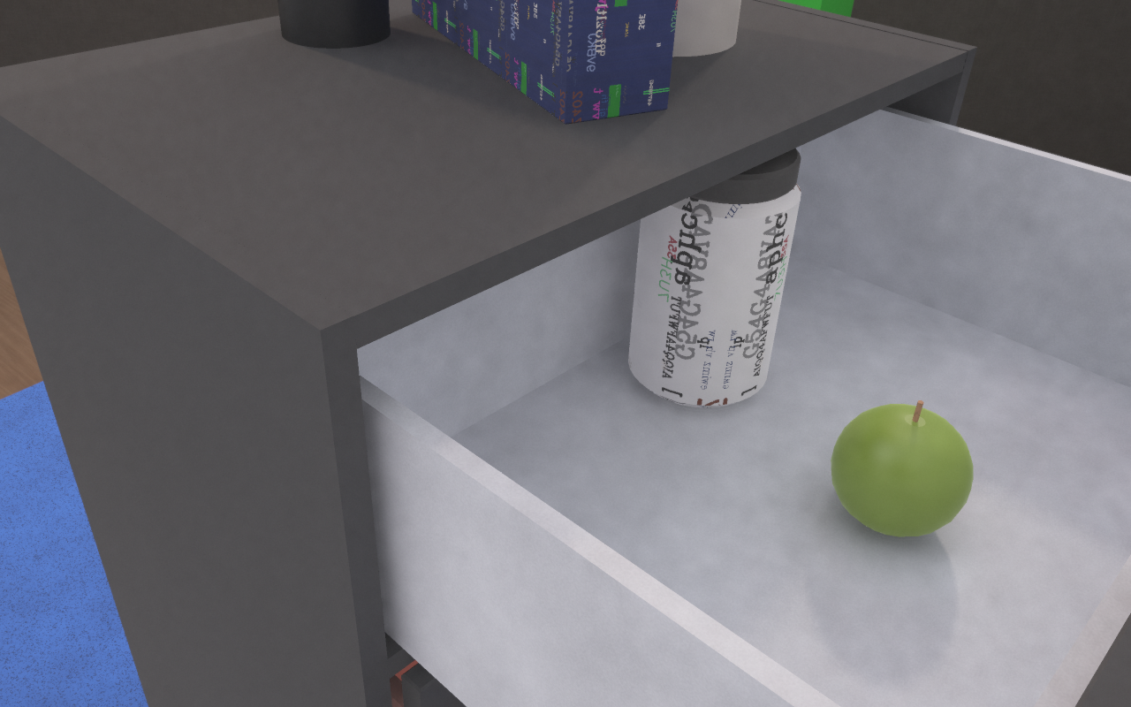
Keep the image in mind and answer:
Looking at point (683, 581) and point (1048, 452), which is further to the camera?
point (1048, 452)

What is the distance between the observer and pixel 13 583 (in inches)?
40.64

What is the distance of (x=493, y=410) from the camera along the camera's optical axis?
20.01 inches

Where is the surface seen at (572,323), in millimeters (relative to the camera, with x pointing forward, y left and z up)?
(529, -4, 16)

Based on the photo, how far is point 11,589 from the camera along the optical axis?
1.025 meters

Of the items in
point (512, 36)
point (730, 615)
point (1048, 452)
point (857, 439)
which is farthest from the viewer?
point (1048, 452)

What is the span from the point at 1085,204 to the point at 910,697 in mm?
310

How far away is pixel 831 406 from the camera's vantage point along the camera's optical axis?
526 mm

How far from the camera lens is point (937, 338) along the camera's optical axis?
588 millimetres

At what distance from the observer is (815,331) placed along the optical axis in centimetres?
58.9

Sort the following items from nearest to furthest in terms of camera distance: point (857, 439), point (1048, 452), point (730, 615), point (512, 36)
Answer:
point (730, 615) → point (857, 439) → point (512, 36) → point (1048, 452)

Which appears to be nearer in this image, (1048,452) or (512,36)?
(512,36)

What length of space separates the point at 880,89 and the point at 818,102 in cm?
4.5

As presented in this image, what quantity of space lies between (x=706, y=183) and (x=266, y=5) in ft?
10.167

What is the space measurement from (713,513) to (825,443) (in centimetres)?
8.6

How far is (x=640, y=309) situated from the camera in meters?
0.508

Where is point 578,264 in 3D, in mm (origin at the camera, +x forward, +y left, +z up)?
(511, -7, 47)

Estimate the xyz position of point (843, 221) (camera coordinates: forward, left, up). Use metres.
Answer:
(0.640, -0.185, 0.088)

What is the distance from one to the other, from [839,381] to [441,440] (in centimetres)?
30.8

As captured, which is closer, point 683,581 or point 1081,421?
point 683,581

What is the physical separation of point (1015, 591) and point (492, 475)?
25.8 centimetres

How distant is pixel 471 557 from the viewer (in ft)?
1.029

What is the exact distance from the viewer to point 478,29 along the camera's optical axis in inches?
19.54
